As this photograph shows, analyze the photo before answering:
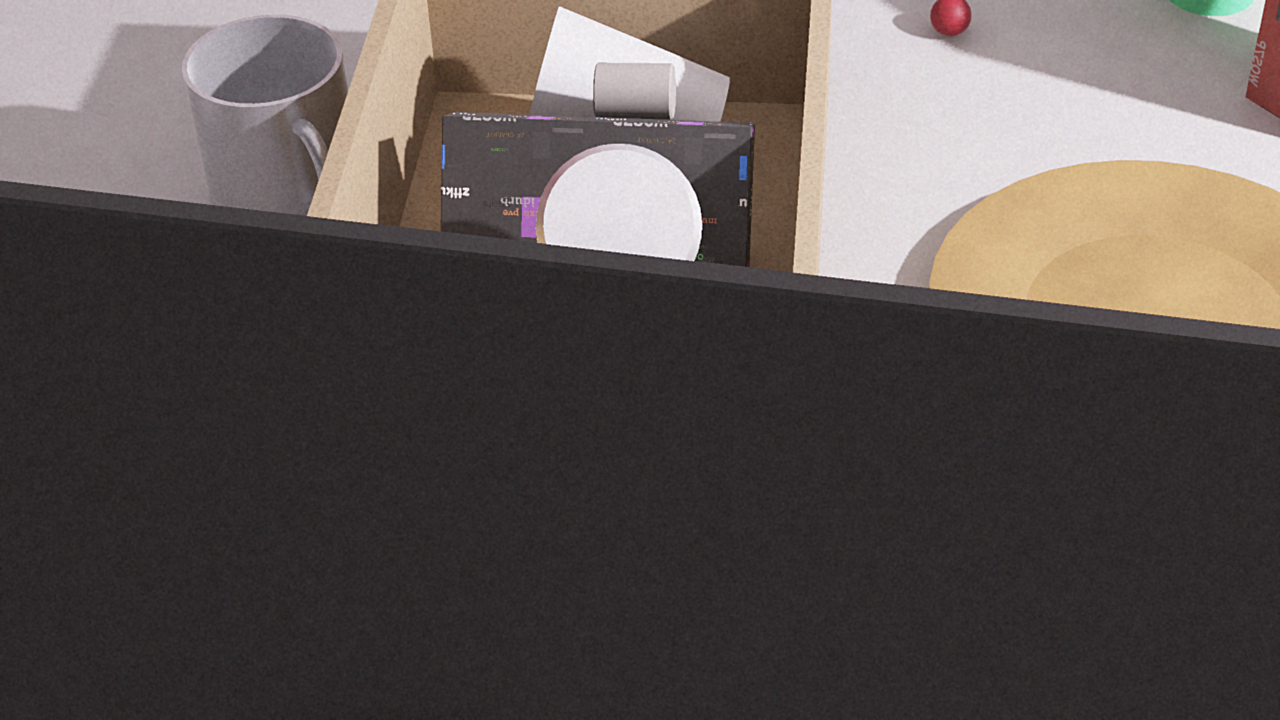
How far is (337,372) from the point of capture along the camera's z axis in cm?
52.8

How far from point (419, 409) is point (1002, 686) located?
0.17 meters

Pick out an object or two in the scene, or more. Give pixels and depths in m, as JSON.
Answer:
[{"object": "ball", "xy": [950, 17], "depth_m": 1.379}, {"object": "can", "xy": [621, 204], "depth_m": 1.092}]

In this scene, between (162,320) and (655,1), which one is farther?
(655,1)

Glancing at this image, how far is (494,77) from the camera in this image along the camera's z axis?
1352mm

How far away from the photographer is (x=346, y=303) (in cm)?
51.1

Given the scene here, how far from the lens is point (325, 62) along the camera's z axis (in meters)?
1.26

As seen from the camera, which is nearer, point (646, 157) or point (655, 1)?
point (646, 157)

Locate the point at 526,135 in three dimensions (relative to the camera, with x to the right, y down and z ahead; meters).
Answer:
(-0.062, -0.123, 1.170)

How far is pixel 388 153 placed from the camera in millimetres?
1225

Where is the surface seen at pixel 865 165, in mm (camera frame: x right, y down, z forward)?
(137, -119, 1301)

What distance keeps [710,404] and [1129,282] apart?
750 millimetres

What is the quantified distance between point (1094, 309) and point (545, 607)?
179mm

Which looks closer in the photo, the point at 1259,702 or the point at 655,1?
the point at 1259,702

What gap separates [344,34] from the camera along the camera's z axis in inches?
55.86

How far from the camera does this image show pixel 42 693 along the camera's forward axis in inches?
25.72

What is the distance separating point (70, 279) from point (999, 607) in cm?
24.5

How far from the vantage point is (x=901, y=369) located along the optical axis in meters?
0.49
